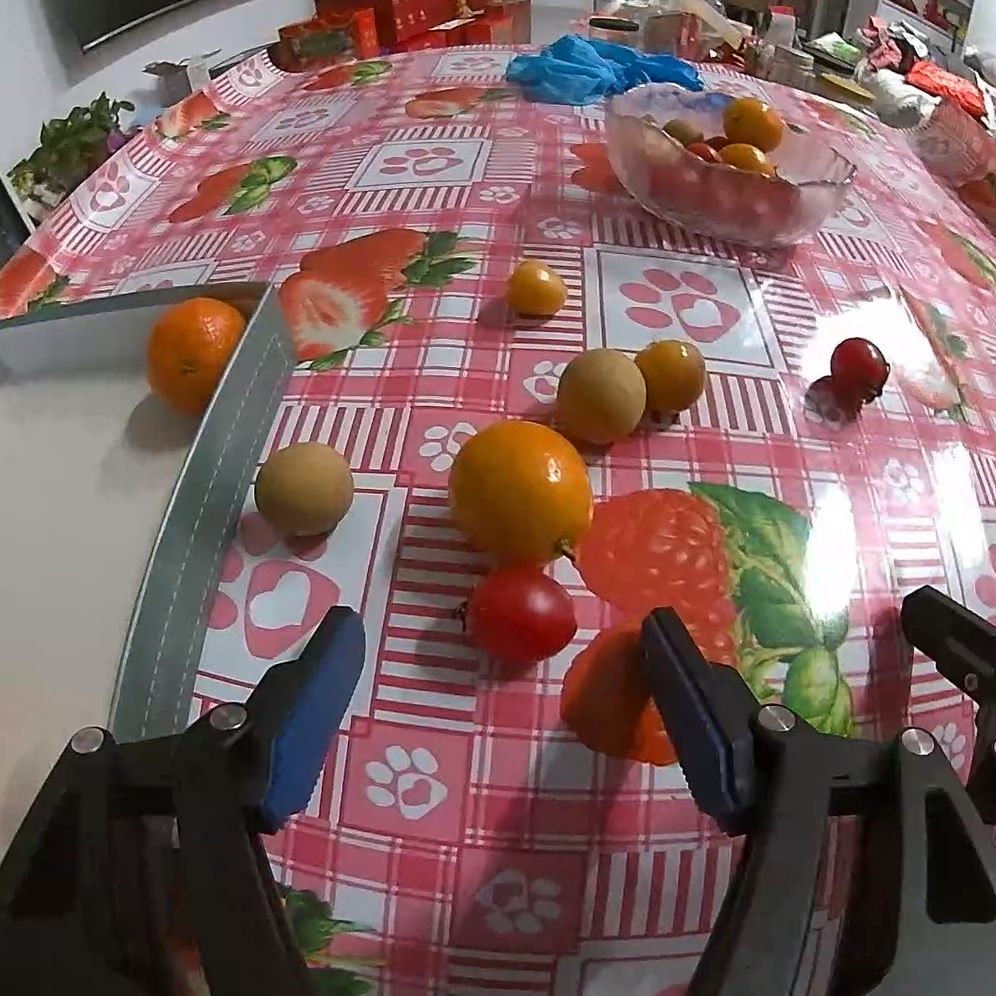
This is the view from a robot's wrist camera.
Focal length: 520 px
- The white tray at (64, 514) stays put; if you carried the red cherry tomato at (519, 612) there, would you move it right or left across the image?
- left
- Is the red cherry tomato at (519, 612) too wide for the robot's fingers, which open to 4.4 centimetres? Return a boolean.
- false
